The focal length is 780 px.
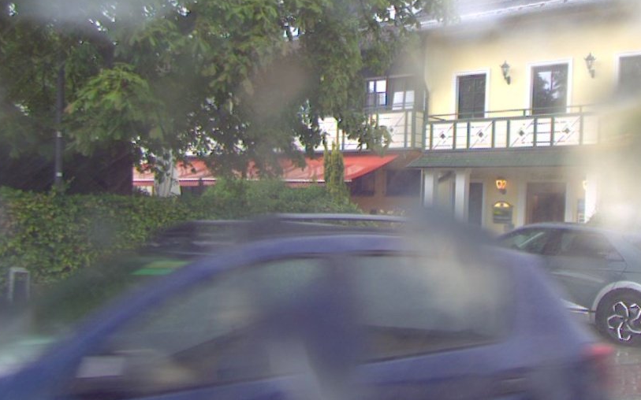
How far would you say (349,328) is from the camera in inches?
136

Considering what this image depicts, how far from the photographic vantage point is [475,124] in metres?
19.6

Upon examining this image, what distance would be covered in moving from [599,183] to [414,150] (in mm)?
6181

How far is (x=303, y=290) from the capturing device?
2933mm

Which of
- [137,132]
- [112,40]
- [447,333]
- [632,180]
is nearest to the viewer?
[447,333]

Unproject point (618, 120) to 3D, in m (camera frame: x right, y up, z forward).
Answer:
(6.70, 1.69, 17.29)

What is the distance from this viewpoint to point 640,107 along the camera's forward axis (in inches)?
675

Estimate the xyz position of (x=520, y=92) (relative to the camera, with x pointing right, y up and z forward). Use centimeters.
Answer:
(527, 269, 2035)

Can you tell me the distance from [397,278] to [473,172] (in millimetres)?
18273

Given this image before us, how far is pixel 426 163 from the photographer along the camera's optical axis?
20.7m

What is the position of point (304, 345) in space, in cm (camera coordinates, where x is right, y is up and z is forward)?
(-8, -79, 436)

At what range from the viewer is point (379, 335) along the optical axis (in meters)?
3.37

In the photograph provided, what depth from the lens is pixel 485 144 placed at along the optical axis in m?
19.5

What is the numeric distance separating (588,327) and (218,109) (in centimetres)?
882

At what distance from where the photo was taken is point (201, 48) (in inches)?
301

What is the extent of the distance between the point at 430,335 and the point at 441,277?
0.24 meters

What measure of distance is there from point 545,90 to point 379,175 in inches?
241

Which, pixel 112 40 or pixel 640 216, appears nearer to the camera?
pixel 112 40

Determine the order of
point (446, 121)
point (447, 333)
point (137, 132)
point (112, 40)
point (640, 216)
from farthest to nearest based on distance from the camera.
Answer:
point (446, 121)
point (640, 216)
point (137, 132)
point (112, 40)
point (447, 333)

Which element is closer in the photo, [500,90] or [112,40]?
[112,40]

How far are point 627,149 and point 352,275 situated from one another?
15.4m

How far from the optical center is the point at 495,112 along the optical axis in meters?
19.3

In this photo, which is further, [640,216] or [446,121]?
[446,121]
